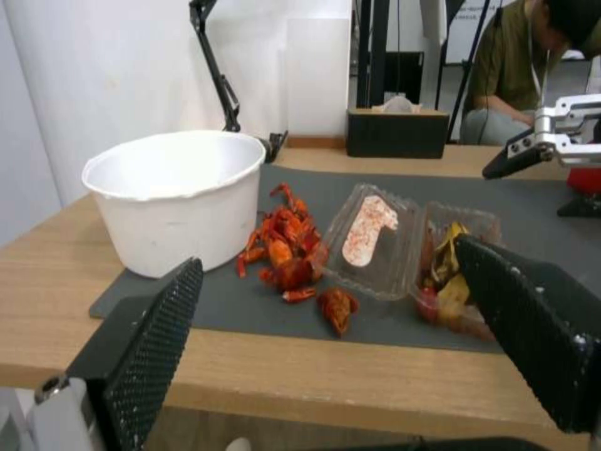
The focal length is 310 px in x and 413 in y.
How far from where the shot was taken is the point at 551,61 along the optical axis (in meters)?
1.497

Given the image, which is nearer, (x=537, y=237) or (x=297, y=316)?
(x=297, y=316)

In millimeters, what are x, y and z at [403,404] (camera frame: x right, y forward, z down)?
(82, 241, 105)

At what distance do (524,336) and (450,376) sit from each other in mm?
201

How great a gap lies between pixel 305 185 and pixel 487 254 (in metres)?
0.498

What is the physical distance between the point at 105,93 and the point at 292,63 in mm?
564

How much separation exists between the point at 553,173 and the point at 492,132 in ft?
3.287

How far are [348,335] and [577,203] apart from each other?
0.456 m

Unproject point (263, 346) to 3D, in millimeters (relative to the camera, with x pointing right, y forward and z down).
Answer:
(-34, 289, 84)

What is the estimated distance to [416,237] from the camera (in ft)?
1.216

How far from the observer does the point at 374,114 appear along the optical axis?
2.287ft

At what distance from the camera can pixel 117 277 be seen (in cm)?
37.1

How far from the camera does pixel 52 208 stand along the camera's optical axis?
944 millimetres

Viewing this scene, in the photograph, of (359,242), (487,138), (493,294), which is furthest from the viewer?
(487,138)

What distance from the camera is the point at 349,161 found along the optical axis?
715 millimetres

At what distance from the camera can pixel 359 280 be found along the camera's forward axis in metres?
0.331

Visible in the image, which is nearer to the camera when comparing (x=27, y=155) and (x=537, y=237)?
(x=537, y=237)

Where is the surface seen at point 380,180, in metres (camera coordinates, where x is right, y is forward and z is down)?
(0.163, 0.614, -0.073)

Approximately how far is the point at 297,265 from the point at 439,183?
392 millimetres

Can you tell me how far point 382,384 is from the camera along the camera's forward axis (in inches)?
10.05

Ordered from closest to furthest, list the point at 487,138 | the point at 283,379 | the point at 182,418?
the point at 283,379 → the point at 182,418 → the point at 487,138

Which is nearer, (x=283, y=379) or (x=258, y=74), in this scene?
(x=283, y=379)

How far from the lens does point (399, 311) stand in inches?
12.67
